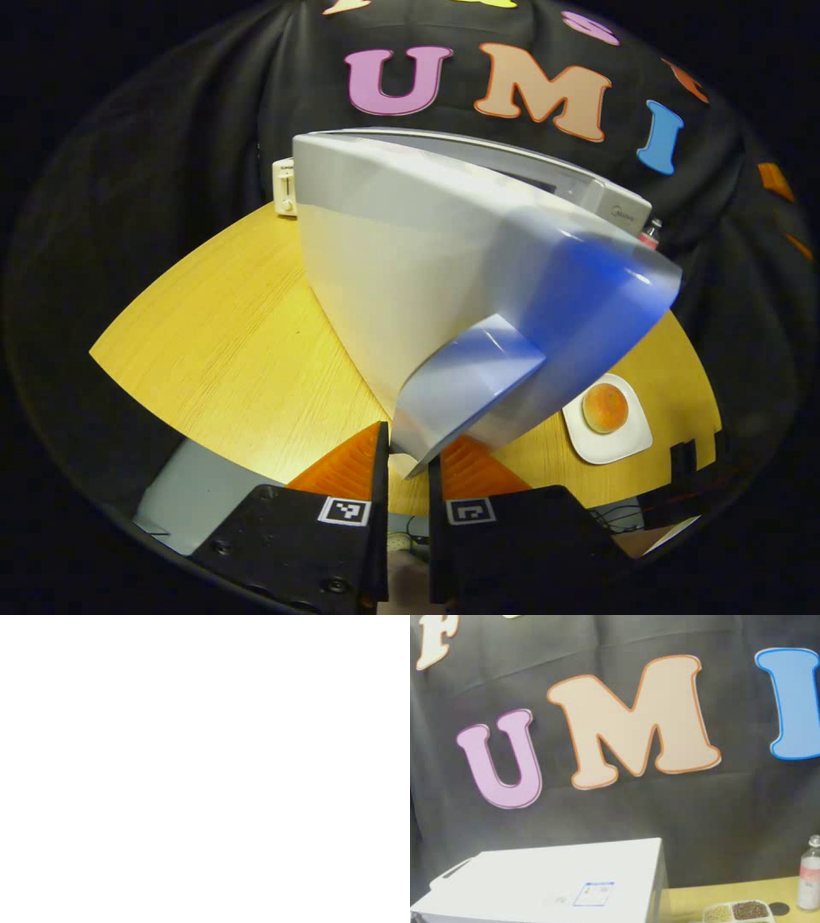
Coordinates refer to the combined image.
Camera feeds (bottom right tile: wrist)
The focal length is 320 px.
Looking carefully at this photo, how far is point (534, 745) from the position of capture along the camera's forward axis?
78.5 centimetres

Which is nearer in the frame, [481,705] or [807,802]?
[807,802]

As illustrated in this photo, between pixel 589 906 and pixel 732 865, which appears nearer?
pixel 589 906

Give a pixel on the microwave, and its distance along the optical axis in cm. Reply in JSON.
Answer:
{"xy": [576, 916], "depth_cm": 32.6}

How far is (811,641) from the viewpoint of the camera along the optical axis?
0.56 meters

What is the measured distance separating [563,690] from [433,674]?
0.49 metres

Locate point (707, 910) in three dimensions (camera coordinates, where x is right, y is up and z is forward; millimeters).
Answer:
(211, -350, 599)

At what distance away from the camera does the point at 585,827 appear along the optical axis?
782 mm

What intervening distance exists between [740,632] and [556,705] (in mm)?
482

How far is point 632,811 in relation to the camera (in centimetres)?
73.7

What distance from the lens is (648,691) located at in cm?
67.7

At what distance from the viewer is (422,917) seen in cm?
38.6

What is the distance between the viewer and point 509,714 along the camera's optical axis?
79.2 centimetres

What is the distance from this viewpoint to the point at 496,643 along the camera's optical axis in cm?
77.8

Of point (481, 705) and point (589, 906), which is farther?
point (481, 705)

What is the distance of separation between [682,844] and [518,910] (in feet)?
1.53

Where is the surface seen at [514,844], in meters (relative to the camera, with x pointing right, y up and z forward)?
(-0.301, -0.242, 0.855)

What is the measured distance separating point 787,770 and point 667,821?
32.1 centimetres
